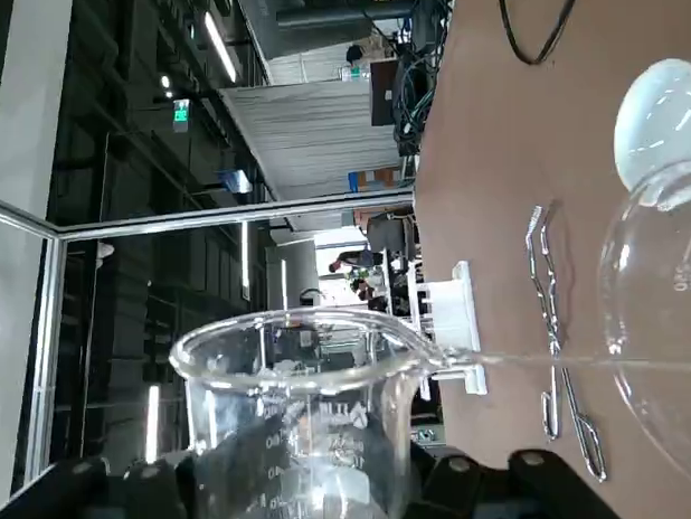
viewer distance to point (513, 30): 44 cm
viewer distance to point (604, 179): 30 cm
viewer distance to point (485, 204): 59 cm
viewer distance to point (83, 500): 9 cm
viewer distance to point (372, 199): 131 cm
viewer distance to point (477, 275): 66 cm
